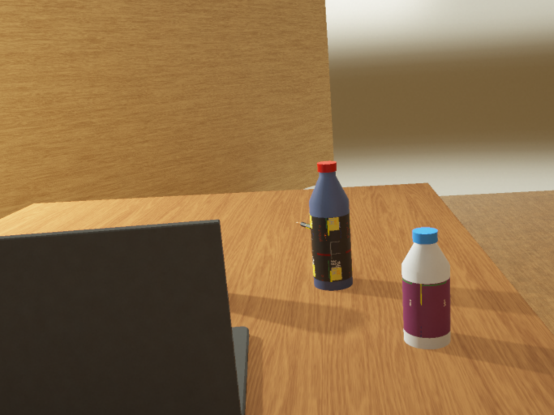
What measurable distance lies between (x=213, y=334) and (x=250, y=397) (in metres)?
0.160

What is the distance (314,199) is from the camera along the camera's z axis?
0.912 m

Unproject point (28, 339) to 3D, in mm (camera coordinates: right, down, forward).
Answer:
(-215, 114, 516)

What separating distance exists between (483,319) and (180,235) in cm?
48.5

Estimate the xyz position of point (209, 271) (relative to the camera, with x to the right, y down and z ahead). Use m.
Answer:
(-0.057, 0.054, 0.498)

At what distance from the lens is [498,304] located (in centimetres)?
83.1

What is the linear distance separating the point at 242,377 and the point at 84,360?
0.654ft

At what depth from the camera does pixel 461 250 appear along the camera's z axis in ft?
3.531

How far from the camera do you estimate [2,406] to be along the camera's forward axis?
21.25 inches

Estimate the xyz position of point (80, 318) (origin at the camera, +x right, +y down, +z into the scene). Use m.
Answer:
(-0.168, 0.096, 0.510)

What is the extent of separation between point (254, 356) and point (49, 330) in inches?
11.47

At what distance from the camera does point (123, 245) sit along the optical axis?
487 millimetres

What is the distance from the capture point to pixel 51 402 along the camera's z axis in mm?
540

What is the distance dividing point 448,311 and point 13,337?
48.2cm

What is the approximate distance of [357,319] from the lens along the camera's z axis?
81.8cm

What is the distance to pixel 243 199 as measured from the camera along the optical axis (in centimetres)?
163.9

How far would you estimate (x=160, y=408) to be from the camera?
547 millimetres
